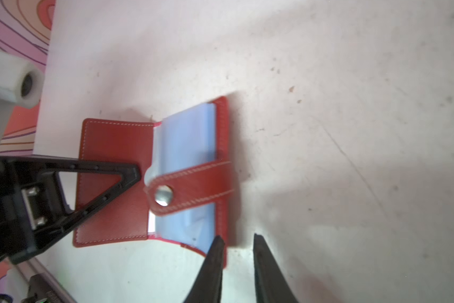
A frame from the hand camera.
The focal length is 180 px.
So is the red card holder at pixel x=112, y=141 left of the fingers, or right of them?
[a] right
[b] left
b
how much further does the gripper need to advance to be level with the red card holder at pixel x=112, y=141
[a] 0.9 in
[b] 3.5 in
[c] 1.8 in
b
